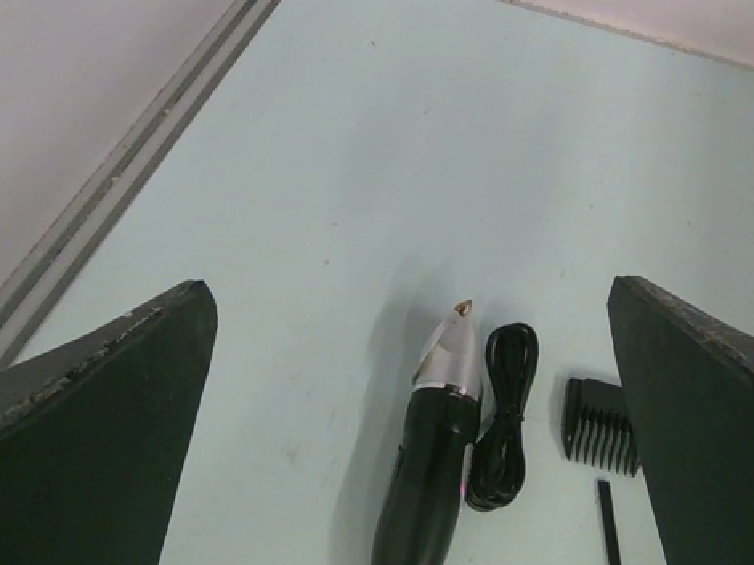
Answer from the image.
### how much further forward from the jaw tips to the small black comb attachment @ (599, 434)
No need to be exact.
8 centimeters

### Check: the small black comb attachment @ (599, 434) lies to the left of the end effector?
no

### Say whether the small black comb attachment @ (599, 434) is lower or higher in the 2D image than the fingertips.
lower

